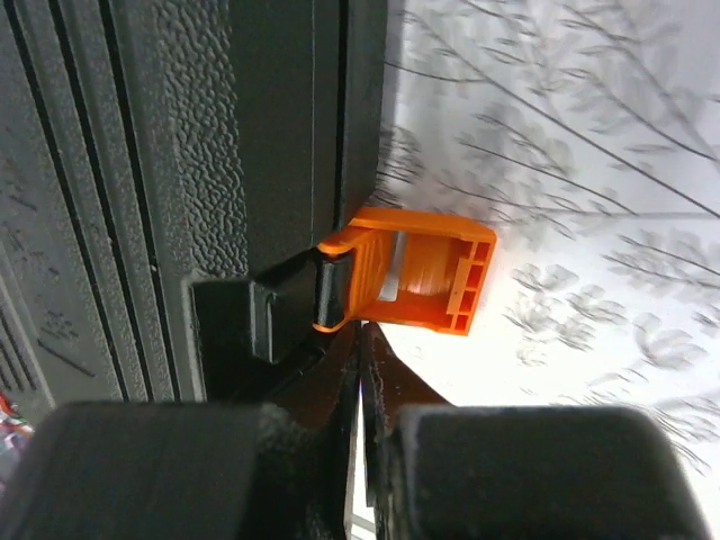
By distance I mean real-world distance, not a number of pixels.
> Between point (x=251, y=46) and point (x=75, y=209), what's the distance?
2.6 in
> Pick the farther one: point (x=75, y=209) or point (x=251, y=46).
point (x=75, y=209)
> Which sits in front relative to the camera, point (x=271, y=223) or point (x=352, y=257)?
point (x=271, y=223)
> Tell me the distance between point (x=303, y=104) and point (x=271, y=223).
1.0 in
